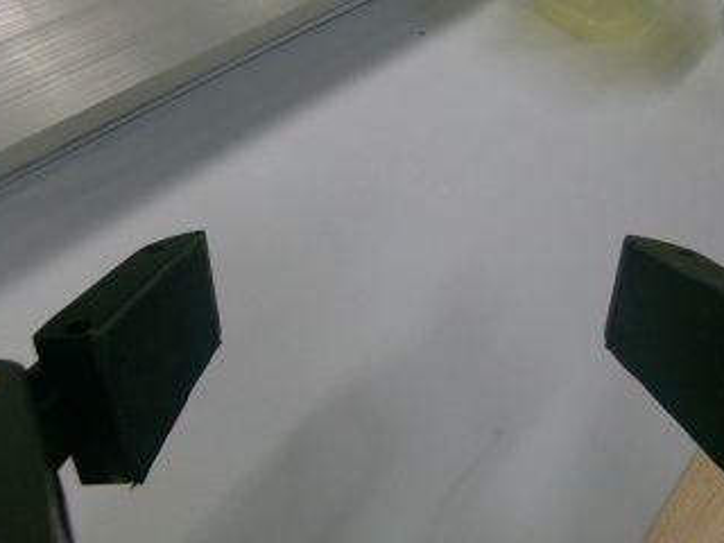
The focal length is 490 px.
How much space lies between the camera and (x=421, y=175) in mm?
202

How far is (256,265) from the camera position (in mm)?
176

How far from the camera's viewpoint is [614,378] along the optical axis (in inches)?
6.05

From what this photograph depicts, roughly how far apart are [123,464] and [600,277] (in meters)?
0.161

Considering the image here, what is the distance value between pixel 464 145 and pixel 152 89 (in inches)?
5.33

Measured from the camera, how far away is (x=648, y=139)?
0.218 metres

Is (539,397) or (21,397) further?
(539,397)

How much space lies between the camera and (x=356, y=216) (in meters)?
0.189

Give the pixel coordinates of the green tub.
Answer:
(600,19)

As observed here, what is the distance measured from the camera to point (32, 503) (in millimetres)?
50

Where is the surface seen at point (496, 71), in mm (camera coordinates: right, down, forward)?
(67, -100, 242)

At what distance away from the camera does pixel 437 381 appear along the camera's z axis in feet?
0.501

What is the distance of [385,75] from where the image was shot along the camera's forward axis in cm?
23.8

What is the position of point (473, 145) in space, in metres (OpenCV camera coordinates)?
(0.049, -0.055, 0.212)

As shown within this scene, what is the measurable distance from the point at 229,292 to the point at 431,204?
0.273ft

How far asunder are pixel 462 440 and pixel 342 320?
5.3 cm

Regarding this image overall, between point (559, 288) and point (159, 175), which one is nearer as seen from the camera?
point (559, 288)
